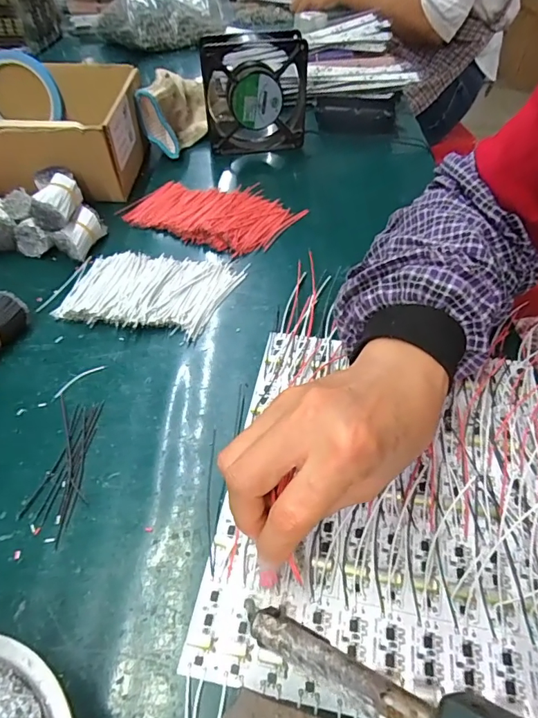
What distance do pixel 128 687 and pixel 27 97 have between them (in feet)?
2.162

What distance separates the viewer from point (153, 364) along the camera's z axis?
0.342 metres

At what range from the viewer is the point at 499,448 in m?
0.281

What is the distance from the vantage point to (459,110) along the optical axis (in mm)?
1077

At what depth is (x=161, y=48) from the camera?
885 millimetres

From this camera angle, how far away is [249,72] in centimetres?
50.2

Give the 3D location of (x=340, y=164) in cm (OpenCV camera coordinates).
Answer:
(8.8, -24.0, 54.8)

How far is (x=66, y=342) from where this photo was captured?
358mm

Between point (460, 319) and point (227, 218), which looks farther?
point (227, 218)

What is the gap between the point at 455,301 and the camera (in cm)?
26.7

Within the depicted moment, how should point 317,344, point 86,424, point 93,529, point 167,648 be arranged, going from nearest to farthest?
point 167,648 → point 93,529 → point 86,424 → point 317,344

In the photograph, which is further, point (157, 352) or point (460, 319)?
point (157, 352)

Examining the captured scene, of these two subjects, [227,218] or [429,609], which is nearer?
[429,609]

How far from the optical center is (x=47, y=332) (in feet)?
1.203

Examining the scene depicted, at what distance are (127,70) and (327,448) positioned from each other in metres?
0.560

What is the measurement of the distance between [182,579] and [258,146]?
51.4cm

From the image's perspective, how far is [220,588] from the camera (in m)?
0.234

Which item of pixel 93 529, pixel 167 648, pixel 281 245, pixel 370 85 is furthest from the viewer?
pixel 370 85

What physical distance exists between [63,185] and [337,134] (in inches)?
13.84

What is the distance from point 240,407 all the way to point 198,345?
70 millimetres

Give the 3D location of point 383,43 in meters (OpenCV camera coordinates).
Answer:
(0.192, -0.530, 0.745)

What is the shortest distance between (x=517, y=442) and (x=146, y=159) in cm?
50.4

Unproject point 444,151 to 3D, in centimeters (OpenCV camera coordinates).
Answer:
(45.6, -54.1, 115.3)
